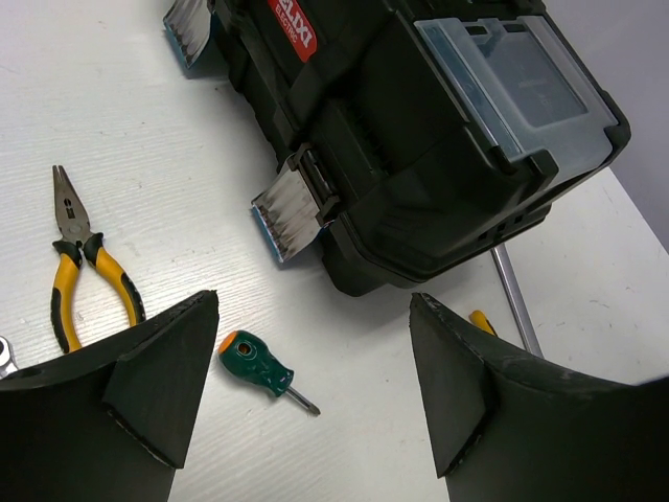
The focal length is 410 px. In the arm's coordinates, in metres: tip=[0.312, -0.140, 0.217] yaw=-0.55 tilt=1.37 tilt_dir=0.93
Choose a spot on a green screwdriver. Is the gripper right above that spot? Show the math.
Green screwdriver: pixel (245, 355)
Going straight down, the gripper lands at: (217, 384)
Error right in the image ≈ 0.012 m
Error up in the image ≈ 0.017 m
Image right, in the arm's axes = (cos(yaw), sin(yaw)) = (cos(-0.55), sin(-0.55)) = (0.853, -0.523)
Image up, in the arm's axes = (-sin(yaw), cos(yaw)) = (0.523, 0.853)
Move = error right · image right + error up · image up = 0.012 · (0.853, -0.523) + 0.017 · (0.523, 0.853) = (0.019, 0.008) m
Goal = tip + move = (0.312, -0.140) + (0.019, 0.008) = (0.331, -0.132) m
Length of the move = √(0.019² + 0.008²) = 0.021 m
Lined up (within 0.02 m)? 0.021 ≥ 0.02, so no
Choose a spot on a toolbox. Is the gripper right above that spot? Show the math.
Toolbox: pixel (433, 122)
Going straight down, the gripper lands at: (217, 384)
Error right in the image ≈ 0.075 m
Error up in the image ≈ 0.123 m
Image right, in the arm's axes = (cos(yaw), sin(yaw)) = (cos(-0.55), sin(-0.55)) = (0.853, -0.523)
Image up, in the arm's axes = (-sin(yaw), cos(yaw)) = (0.523, 0.853)
Move = error right · image right + error up · image up = 0.075 · (0.853, -0.523) + 0.123 · (0.523, 0.853) = (0.128, 0.066) m
Goal = tip + move = (0.312, -0.140) + (0.128, 0.066) = (0.440, -0.074) m
Length of the move = √(0.128² + 0.066²) = 0.144 m
Lined up (within 0.02 m)? 0.144 ≥ 0.02, so no
